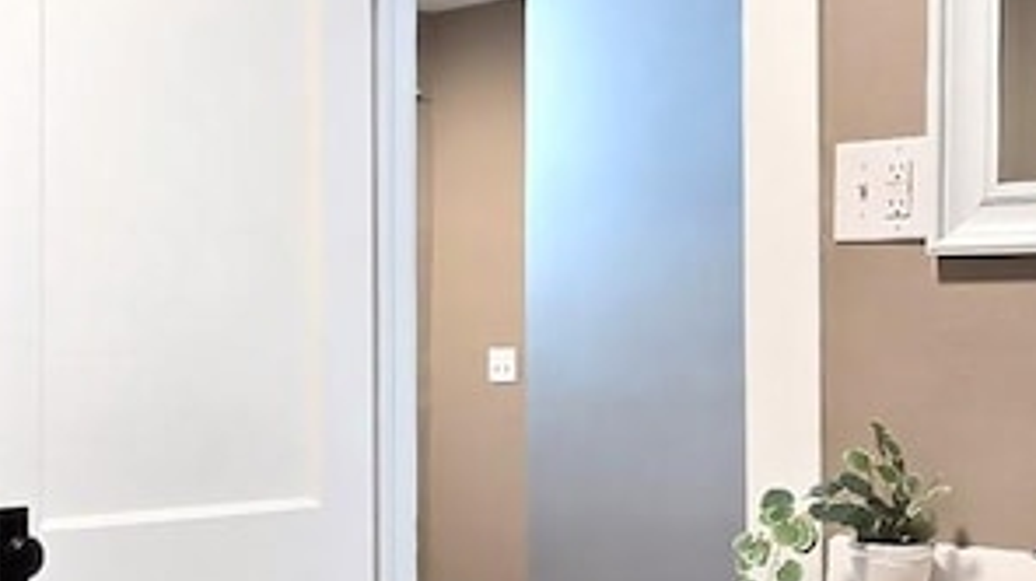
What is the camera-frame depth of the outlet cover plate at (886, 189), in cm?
183.8
